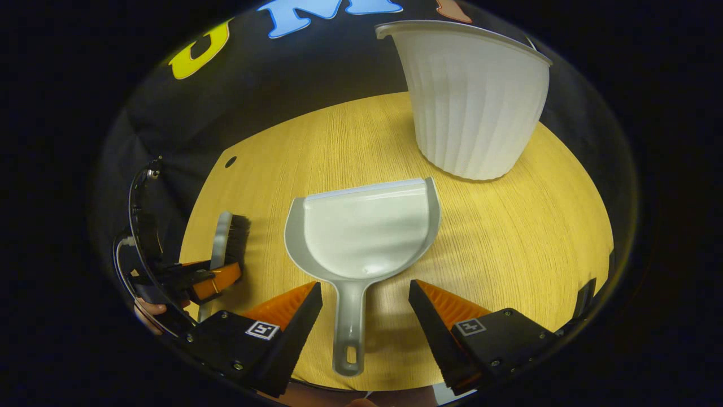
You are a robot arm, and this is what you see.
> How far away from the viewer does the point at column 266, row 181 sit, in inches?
12.9 in.
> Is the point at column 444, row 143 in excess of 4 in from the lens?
Yes.
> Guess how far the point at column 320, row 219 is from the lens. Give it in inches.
9.6 in.
